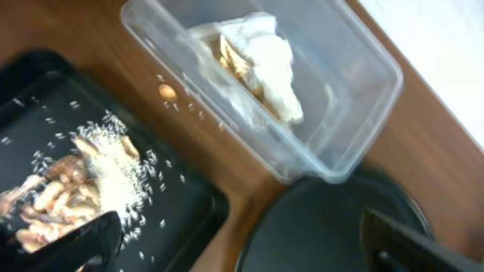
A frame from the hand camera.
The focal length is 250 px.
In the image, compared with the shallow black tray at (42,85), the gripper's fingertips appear lower.
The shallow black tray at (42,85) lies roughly 11.9 in from the fingertips.
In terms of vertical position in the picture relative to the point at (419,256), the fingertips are further up.
